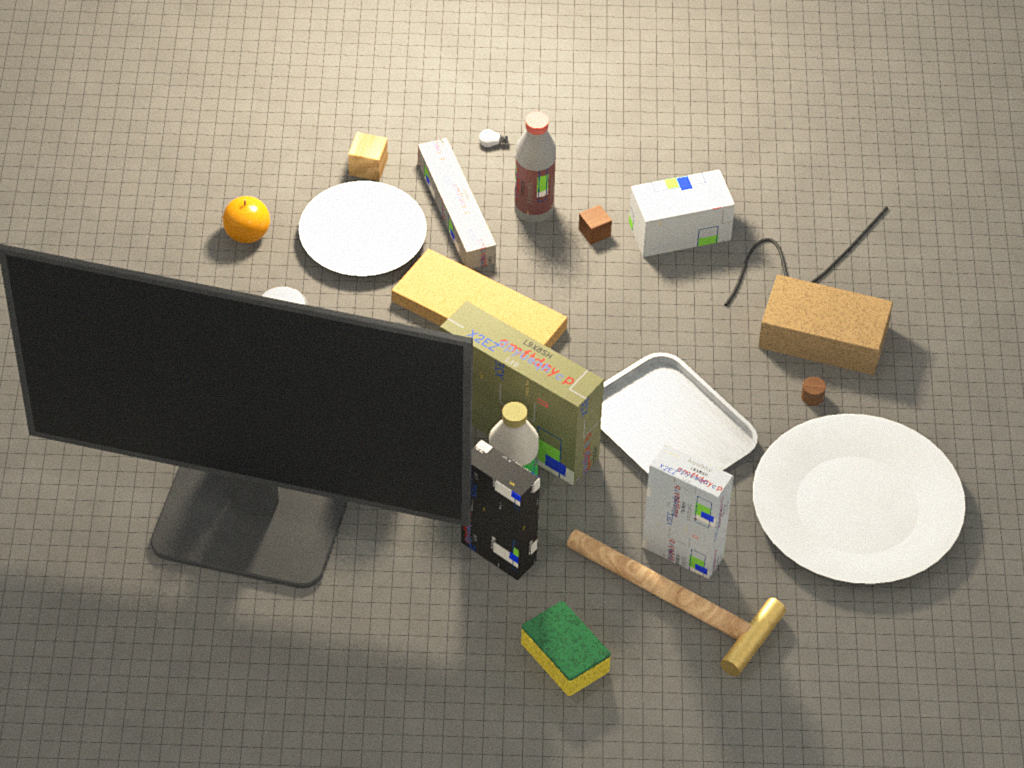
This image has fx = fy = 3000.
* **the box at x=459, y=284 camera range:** 4.0 m
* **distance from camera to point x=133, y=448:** 3.7 m
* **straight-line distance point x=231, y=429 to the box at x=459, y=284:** 0.5 m
